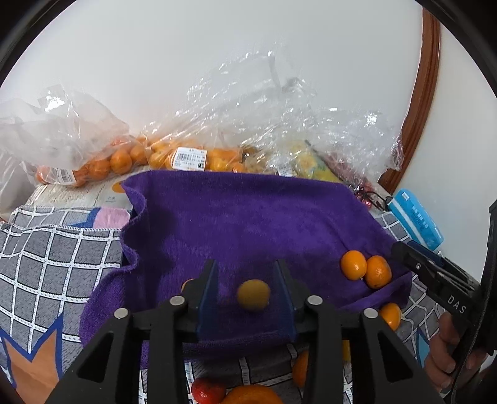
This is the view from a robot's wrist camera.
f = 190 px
the yellowish fruit est. width	27mm
